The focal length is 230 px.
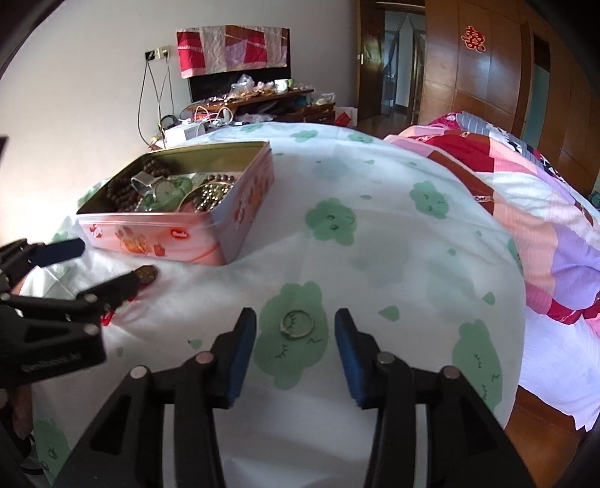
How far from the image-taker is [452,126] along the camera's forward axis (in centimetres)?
80.3

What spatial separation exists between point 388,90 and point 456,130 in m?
3.81

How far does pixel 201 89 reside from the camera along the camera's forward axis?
43.58 inches

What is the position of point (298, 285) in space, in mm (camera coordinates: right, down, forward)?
(4, 20, 153)

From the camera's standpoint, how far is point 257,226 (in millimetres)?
199

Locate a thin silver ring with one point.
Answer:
(296,324)

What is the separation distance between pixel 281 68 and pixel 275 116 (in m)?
0.54

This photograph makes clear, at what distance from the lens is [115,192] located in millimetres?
216

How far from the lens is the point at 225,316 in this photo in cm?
13.9

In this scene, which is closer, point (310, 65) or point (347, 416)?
point (347, 416)

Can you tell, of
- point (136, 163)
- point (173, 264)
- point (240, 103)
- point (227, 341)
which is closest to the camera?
point (227, 341)

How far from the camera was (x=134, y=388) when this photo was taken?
0.174 feet

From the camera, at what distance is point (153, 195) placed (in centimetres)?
21.2

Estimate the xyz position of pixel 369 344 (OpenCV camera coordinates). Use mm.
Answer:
(30, 35, 82)

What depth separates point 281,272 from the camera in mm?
162

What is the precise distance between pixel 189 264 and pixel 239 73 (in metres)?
1.67

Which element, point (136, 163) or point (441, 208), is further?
point (136, 163)

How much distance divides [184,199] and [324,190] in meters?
0.15

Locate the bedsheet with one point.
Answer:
(394, 262)
